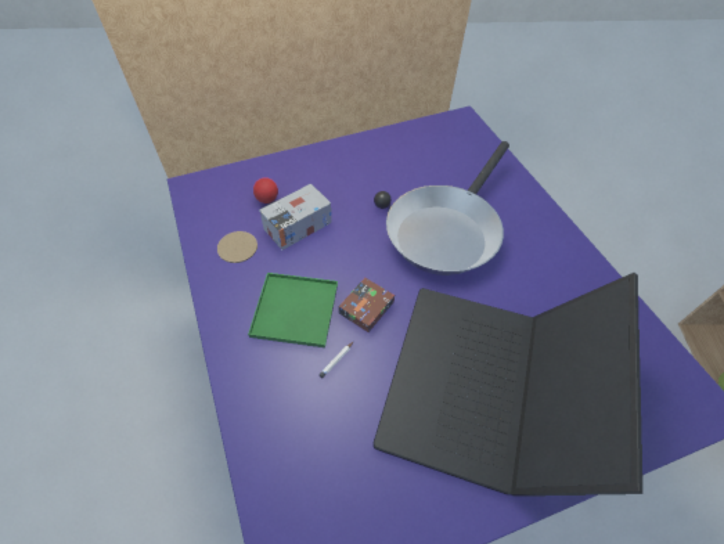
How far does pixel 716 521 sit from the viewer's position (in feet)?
4.371

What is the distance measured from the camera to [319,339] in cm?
83.6

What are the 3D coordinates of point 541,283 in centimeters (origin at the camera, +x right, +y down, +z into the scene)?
(36.0, 2.4, 93.0)

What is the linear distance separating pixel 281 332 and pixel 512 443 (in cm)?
43.8

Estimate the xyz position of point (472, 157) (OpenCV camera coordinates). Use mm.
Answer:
(273, -284, 1158)

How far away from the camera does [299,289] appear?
0.902m

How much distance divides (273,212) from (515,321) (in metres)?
0.526

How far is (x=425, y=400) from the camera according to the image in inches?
30.00

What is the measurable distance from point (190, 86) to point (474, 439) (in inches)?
38.17

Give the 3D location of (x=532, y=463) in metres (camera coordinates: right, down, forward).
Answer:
(0.252, 0.284, 0.675)

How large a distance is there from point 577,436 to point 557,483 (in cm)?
7.0

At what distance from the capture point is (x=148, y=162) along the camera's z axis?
2210 mm

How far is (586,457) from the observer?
0.602m

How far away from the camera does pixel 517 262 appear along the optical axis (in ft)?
3.153

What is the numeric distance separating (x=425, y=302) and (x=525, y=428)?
28.1cm

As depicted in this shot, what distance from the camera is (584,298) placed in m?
0.772

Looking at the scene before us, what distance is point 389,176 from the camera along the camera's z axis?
1110 millimetres

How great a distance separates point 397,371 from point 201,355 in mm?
1038
